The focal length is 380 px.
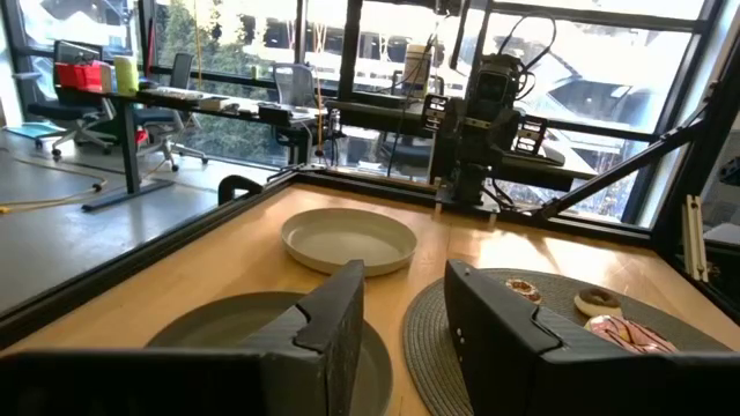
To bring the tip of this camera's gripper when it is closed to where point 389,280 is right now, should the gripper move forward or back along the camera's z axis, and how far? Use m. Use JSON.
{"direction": "forward", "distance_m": 0.358}

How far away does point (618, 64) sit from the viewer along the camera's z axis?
8.654ft

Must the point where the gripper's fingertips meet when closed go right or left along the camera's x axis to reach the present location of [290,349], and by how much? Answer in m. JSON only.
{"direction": "left", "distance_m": 0.023}

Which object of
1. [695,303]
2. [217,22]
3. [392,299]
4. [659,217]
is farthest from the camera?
[217,22]

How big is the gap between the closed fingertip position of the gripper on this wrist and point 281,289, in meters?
0.338

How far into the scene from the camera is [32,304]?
0.327 metres

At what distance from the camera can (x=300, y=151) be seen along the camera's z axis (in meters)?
2.424

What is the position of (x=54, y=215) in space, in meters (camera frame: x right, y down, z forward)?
(-2.169, 0.023, 2.522)

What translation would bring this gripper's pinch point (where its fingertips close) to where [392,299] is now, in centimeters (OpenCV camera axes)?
(1.2, 8.1, 31.7)

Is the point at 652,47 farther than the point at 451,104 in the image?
Yes

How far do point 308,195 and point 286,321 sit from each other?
2.245 ft

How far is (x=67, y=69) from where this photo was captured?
7.885 feet

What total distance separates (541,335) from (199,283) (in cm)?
41.6

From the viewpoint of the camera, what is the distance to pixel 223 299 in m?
0.359

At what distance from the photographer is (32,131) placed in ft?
13.078

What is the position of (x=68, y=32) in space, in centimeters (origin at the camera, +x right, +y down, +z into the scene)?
(-307.6, -181.0, 374.3)

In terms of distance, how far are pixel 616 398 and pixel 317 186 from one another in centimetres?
76.9

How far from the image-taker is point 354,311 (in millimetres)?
79

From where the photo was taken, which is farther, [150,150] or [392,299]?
[150,150]

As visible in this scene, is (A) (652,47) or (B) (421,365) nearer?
(B) (421,365)

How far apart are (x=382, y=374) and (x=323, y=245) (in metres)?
0.261

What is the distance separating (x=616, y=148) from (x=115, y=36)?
463.3 centimetres

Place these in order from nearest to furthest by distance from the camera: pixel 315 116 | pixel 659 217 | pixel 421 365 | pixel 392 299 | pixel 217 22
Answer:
pixel 421 365, pixel 392 299, pixel 659 217, pixel 315 116, pixel 217 22

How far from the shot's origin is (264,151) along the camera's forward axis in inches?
145.31

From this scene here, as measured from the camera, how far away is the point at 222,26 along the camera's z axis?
3.208 m

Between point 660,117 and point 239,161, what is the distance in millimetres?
3616

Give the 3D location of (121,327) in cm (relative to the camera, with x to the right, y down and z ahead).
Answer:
(-22.6, 10.4, 33.3)
